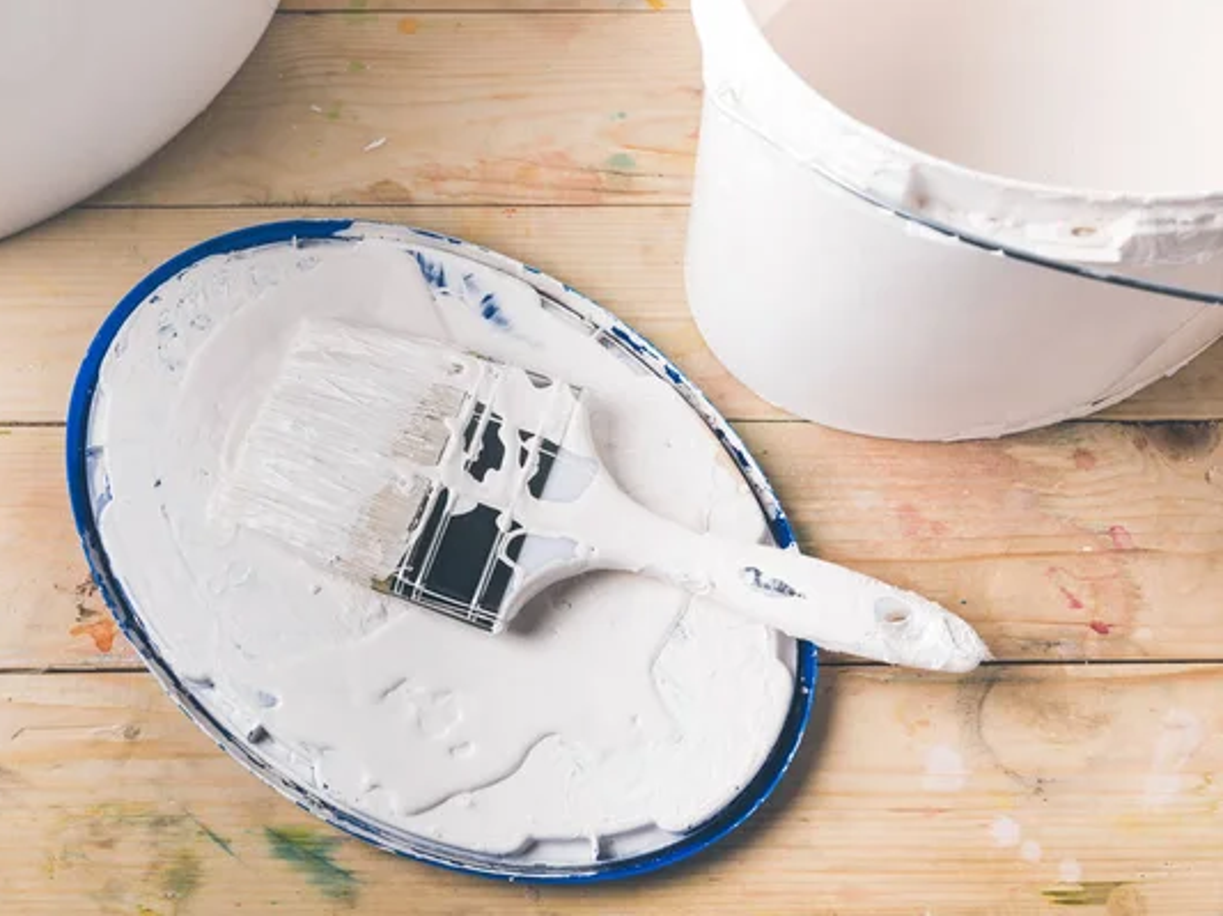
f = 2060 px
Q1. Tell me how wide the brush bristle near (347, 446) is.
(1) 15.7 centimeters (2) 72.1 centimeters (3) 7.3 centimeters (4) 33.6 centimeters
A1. 3

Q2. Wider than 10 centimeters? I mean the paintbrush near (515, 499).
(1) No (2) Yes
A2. 1

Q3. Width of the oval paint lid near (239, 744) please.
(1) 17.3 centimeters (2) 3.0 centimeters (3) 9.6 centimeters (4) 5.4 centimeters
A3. 1

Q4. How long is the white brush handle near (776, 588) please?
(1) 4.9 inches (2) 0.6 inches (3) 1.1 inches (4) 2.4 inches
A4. 1

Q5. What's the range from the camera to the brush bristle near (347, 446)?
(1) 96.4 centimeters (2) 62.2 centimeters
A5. 2

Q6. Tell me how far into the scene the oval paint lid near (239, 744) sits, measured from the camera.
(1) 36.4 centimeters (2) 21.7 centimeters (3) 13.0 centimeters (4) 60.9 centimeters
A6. 4

